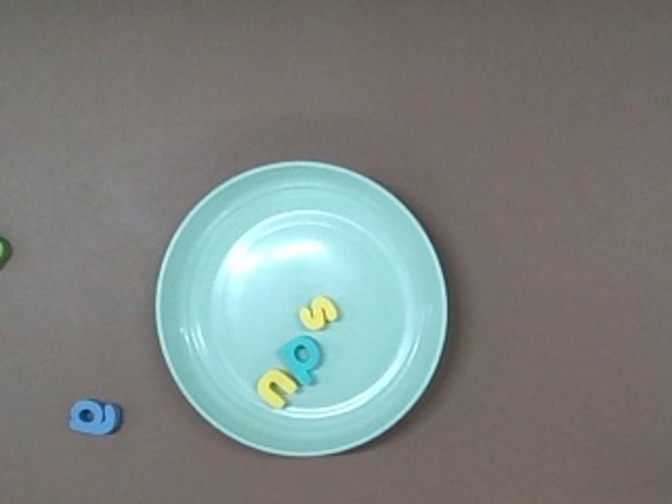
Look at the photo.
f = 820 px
Operator: Let me know the depth of the surface at <131, 181>.
A. 120.5 cm B. 60.5 cm
Robot: B
Operator: Measure how far the surface at <452, 402> and the surface at <465, 402> are from each other.
Robot: 0.9 cm
Operator: For this image, determine the depth of the surface at <452, 402>.
A. 55.8 cm B. 37.0 cm C. 84.2 cm
Robot: A
Operator: How far is the surface at <82, 393> from me, looking through this camera?
A. 40.6 cm B. 60.4 cm
Robot: B
Operator: please estimate depth for the surface at <465, 402>
A. 55.6 cm B. 86.3 cm
Robot: A
Operator: If I'm looking through this camera, how far away is the surface at <36, 473>?
A. 166.6 cm B. 84.9 cm C. 119.0 cm D. 60.7 cm
Robot: D
